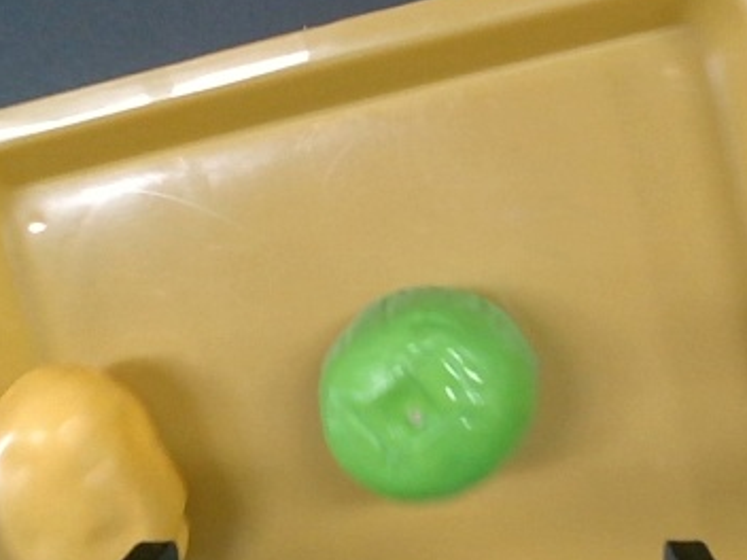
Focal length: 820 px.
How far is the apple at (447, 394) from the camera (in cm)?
27.3
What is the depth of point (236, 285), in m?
0.32
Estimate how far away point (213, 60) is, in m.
0.29
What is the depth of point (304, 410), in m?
0.32
